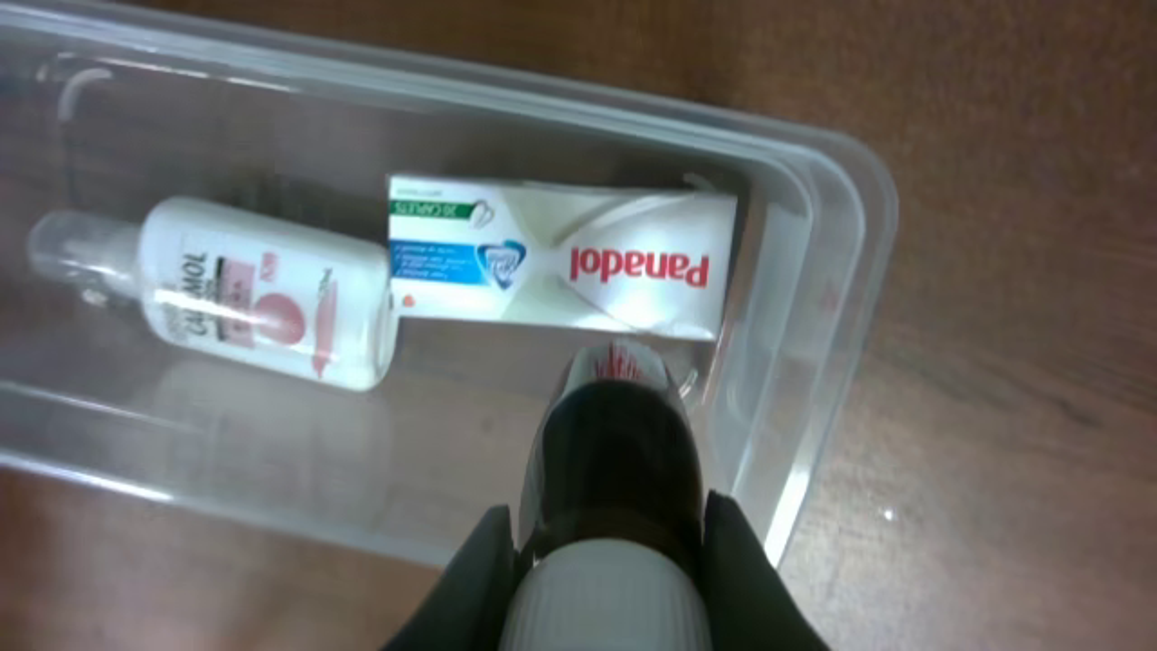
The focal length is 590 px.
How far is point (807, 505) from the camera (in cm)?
26.1
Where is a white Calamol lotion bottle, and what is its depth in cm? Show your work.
Location: (259, 288)
Edge pixels: (197, 349), (232, 209)
Span in pixels = sqrt((232 - 197)^2 + (349 - 209)^2) = 144 px
Physical span: about 6.0 cm
Depth = focal length * physical span / span in pixels = 590 * 6.0 / 144 = 24.6 cm
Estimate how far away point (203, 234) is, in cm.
22.3
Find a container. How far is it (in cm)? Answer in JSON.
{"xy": [163, 105], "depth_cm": 24.4}
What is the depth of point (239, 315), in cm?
22.8
